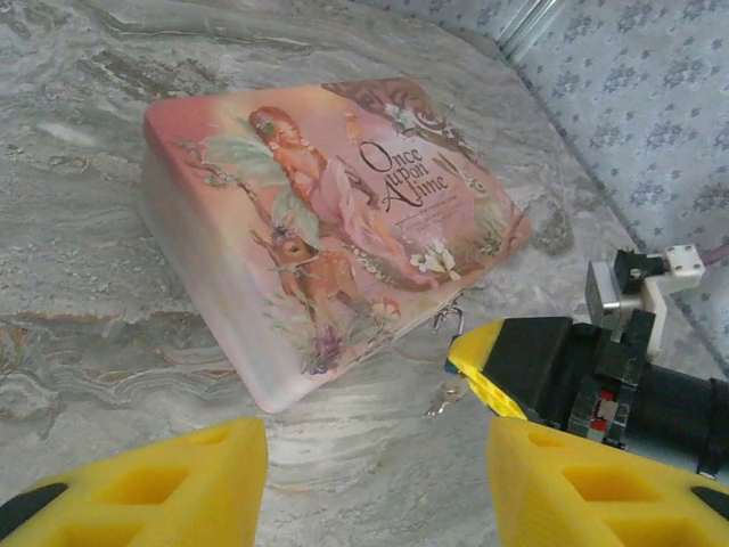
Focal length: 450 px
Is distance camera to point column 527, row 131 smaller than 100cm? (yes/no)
yes
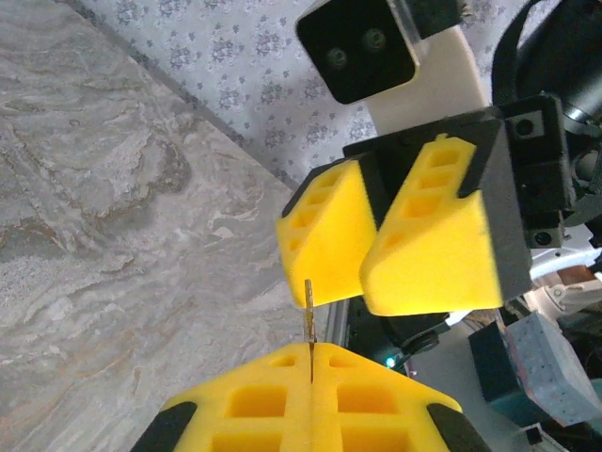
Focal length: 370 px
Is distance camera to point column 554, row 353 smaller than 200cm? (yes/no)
yes
